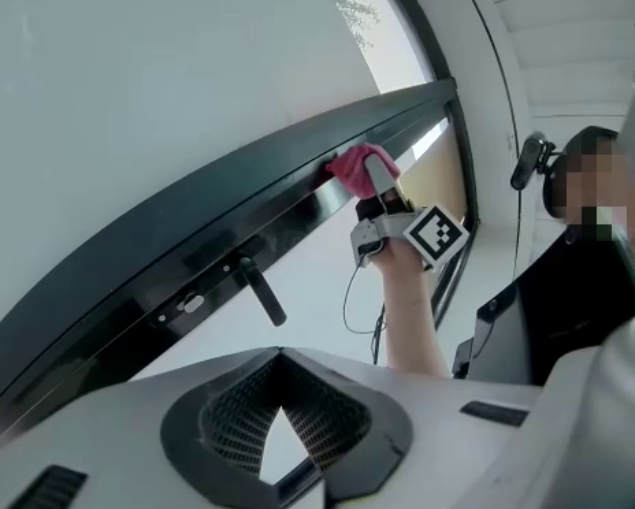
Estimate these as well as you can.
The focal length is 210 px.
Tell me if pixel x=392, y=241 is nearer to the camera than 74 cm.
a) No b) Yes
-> b) Yes
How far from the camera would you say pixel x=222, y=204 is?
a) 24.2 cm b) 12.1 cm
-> a) 24.2 cm
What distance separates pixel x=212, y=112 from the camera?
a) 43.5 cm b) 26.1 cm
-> b) 26.1 cm
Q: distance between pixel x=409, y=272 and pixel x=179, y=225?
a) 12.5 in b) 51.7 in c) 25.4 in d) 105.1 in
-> a) 12.5 in
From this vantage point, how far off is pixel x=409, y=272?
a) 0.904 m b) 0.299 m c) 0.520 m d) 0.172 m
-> b) 0.299 m
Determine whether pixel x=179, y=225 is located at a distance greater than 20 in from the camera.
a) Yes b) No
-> b) No
